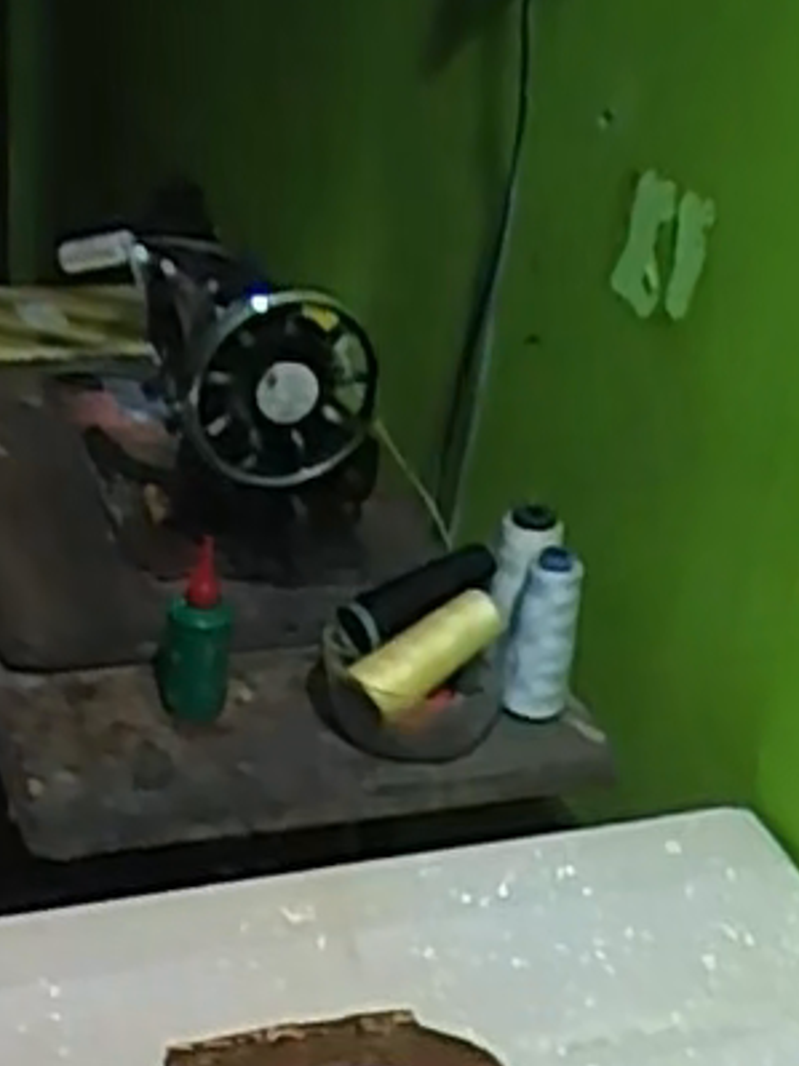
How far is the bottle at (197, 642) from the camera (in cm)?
103.8
